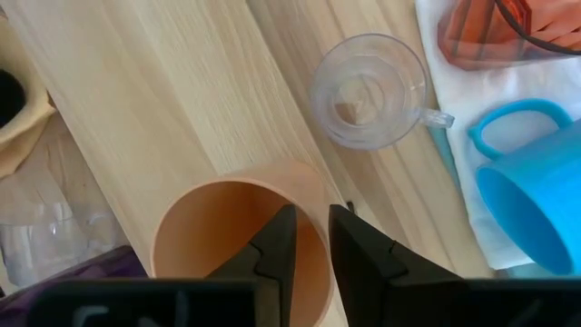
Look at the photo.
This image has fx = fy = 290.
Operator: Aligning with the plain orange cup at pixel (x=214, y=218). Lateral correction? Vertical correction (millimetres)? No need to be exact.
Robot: left: 48, down: 22
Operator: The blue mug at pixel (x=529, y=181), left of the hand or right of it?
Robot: right
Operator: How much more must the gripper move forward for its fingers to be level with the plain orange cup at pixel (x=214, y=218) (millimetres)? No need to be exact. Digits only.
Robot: 34
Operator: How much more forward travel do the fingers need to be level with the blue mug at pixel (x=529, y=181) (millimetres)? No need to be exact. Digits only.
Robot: 66
